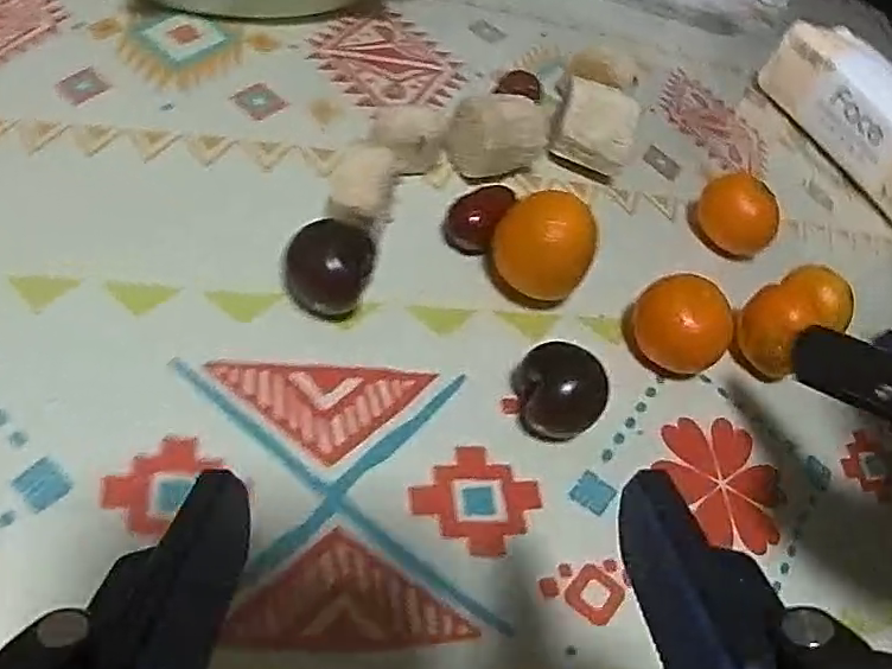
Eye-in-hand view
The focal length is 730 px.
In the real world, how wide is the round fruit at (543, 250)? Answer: It measures about 3 centimetres.
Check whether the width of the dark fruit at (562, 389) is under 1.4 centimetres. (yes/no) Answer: No
